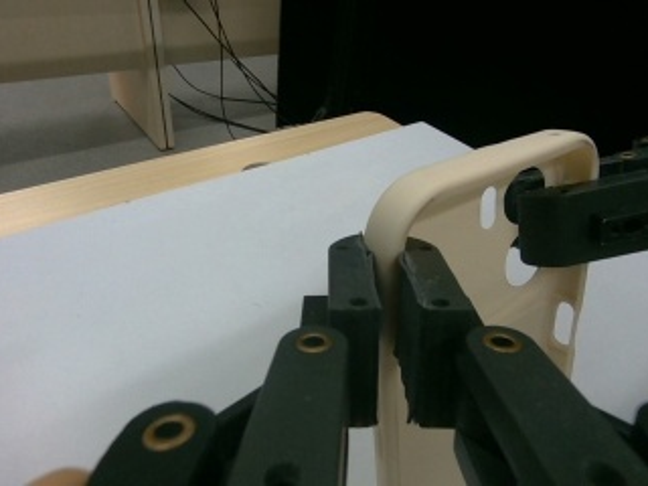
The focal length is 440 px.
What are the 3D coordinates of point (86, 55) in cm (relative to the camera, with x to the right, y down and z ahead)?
(-77.9, -61.5, 147.1)

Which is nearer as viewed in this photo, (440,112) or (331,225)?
(331,225)

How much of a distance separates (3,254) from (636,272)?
0.535 metres

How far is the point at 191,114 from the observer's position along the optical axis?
202.7 centimetres

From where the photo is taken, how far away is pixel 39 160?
1.675m

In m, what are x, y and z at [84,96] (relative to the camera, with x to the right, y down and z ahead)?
(-1.134, -0.696, 2.126)

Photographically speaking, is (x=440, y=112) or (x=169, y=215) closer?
(x=169, y=215)

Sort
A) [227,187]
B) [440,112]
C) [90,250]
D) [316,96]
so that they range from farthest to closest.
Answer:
[316,96], [440,112], [227,187], [90,250]

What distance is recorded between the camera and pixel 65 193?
439 mm

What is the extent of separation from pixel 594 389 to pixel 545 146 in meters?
0.254

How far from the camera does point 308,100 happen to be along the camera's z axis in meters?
1.583

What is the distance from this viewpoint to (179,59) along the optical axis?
1.628 m

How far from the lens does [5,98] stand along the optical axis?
203.9 centimetres

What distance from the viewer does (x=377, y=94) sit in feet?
4.702

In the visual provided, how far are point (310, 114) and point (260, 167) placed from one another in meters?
1.211

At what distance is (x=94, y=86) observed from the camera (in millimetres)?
2225

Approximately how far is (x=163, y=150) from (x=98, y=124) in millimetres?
371

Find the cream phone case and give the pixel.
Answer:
[480, 264]
